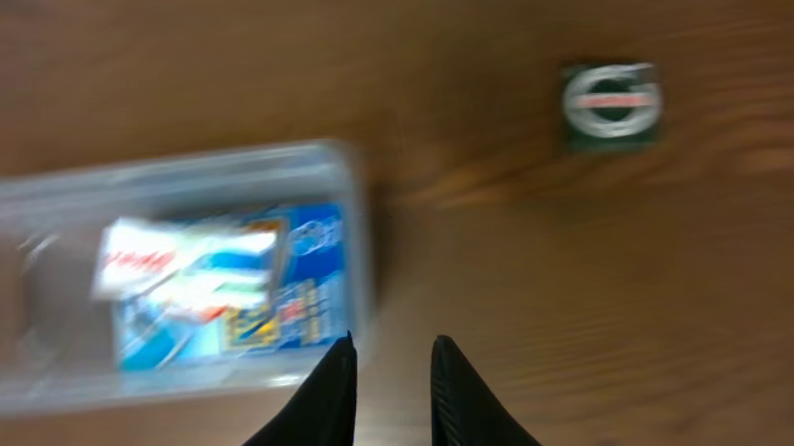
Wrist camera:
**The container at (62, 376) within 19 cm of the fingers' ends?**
nope

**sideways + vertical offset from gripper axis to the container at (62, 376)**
left 26.9 cm and down 17.7 cm

